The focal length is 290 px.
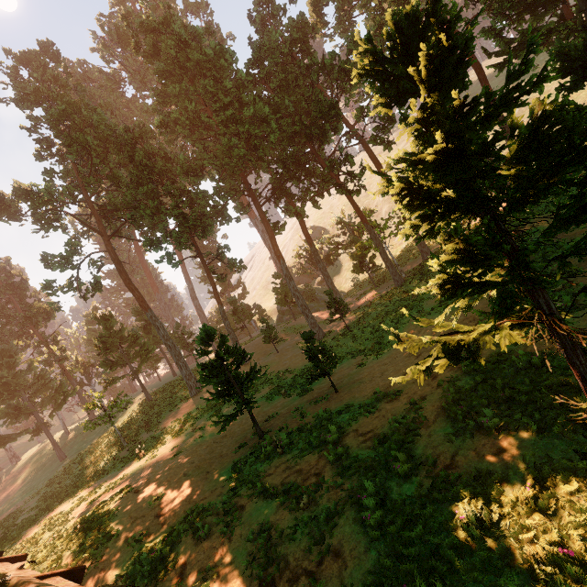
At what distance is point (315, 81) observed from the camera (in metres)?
24.4

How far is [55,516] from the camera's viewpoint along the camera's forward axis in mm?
17891

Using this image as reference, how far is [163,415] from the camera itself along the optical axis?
89.3ft

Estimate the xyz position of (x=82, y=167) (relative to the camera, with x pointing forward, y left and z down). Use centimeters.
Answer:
(2989, 2153, -1284)

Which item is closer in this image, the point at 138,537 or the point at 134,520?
the point at 138,537

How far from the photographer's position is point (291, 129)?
22922 millimetres

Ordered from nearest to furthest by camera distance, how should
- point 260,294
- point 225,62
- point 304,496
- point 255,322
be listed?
point 304,496 < point 225,62 < point 255,322 < point 260,294

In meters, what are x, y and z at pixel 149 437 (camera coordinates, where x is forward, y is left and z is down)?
(24.22, 11.92, 11.92)

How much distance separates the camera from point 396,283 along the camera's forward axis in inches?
1005

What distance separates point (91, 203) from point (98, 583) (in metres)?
29.3

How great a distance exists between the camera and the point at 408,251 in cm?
3453

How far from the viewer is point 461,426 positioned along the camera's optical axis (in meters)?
7.96

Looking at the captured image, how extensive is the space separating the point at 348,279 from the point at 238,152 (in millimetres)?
26194

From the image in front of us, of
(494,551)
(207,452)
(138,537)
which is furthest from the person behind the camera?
(207,452)

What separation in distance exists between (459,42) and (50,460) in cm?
4728

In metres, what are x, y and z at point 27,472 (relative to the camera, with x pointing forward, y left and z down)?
(33.50, 30.31, 20.47)

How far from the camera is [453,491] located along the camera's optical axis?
6.43 m

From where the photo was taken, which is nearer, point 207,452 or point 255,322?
point 207,452

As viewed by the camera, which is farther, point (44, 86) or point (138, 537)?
point (44, 86)

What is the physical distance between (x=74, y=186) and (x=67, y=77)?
10.2 meters

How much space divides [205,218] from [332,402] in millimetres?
18622

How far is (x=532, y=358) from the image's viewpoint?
8.98 metres

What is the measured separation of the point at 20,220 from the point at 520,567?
35.9 meters
